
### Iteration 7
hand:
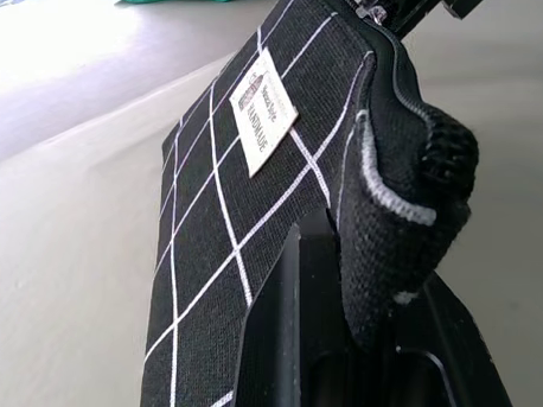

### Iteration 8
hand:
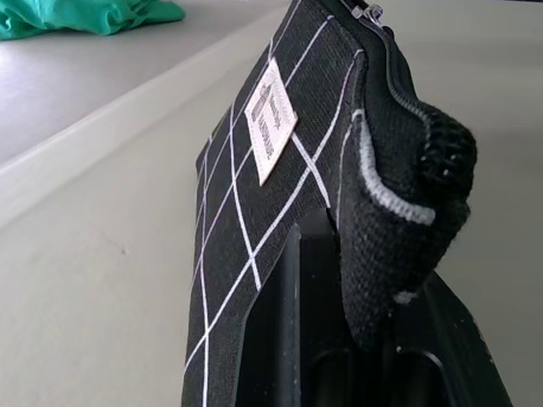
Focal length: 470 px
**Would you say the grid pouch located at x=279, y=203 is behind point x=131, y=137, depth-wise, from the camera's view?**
No.

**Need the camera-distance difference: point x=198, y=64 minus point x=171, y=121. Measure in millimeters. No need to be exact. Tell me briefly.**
Measured from the camera, point x=198, y=64 sits behind point x=171, y=121 by 98 mm.

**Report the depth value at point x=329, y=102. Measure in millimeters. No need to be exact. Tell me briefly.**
Seen from the camera, point x=329, y=102 lies at a depth of 131 mm.

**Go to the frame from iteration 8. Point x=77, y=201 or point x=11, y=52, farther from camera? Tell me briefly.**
As for point x=77, y=201 and point x=11, y=52, the farther away is point x=11, y=52.

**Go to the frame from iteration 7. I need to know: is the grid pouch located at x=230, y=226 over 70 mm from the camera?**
Yes.

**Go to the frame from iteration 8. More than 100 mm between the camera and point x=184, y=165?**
Yes.

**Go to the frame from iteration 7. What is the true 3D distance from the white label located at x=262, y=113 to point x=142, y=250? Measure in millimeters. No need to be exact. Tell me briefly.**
From the white label located at x=262, y=113 to point x=142, y=250 it is 70 mm.

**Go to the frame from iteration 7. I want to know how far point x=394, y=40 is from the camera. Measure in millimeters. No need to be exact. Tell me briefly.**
Point x=394, y=40 appears at a camera distance of 121 mm.

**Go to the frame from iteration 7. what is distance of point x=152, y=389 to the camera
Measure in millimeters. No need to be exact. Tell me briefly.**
Measured from the camera, point x=152, y=389 is 132 mm away.

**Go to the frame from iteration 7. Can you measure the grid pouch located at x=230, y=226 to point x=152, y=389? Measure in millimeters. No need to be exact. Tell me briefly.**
Between the grid pouch located at x=230, y=226 and point x=152, y=389, the distance is 52 mm.

